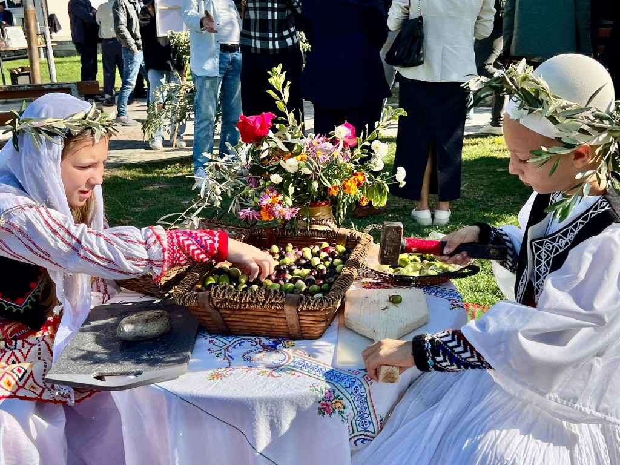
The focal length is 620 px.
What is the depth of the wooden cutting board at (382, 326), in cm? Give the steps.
Edges: (342, 318), (429, 318)
Physical size ≈ 26.8 cm
Size in the image = 429 - 342 = 87 px
Depth = focal length · physical size / size in the image = 620 · 26.8 / 87 = 191.0 cm
